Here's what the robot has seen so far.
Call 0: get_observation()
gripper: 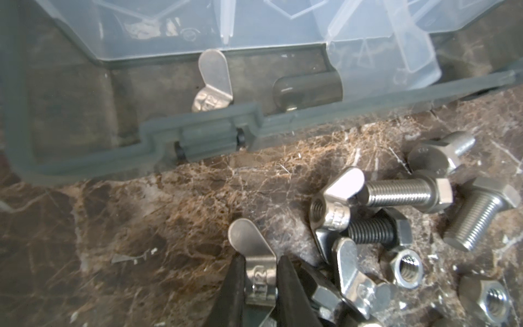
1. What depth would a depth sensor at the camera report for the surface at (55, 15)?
71 mm.
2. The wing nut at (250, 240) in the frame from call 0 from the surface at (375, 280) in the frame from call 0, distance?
88 mm.
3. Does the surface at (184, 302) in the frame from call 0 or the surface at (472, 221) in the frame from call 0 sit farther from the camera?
The surface at (472, 221) in the frame from call 0.
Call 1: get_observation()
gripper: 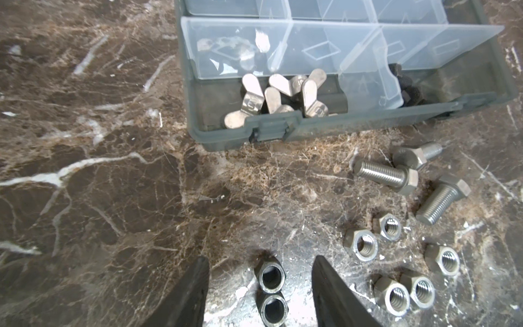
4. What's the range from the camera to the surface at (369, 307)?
158 mm.
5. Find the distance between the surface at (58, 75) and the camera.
146 mm.
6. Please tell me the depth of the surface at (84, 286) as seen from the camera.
125 mm.
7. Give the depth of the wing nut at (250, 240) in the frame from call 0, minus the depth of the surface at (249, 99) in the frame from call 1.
-57 mm.
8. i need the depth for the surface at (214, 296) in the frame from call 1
138 mm.
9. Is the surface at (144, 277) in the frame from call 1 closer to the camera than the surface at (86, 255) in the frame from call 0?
No.
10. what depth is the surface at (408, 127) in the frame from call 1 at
203 mm.
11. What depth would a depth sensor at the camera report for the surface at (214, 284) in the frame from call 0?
97 mm.
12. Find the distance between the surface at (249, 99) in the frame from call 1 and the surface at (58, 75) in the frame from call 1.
153 mm.
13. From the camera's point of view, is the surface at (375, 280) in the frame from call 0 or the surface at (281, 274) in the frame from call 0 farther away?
The surface at (375, 280) in the frame from call 0.
